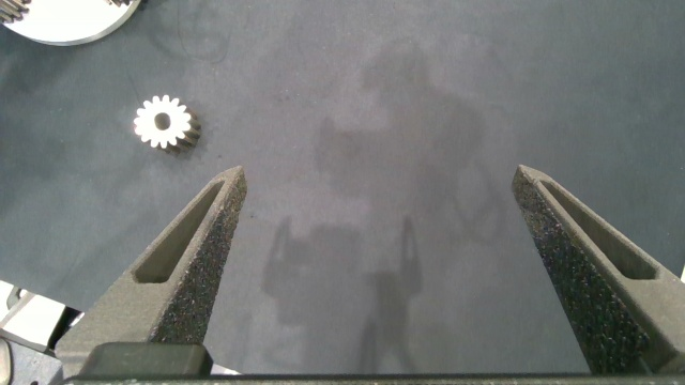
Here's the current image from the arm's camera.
Question: How far away from the viewer does pixel <427, 274> sit?
Answer: about 298 mm

Question: How far away from the viewer does pixel <162, 167> sit?
Answer: about 292 mm

Question: How far away from the viewer does pixel <393, 220> sit?
Answer: about 300 mm

Question: How far away from the viewer does pixel <338, 156> sit?
Answer: about 302 mm

Question: How far away from the viewer does pixel <126, 54> sit?
Answer: about 297 mm

Question: How far away from the viewer does pixel <528, 263> sit?
Answer: about 304 mm

Question: What depth does the camera see pixel <224, 311> at?
Answer: about 287 mm

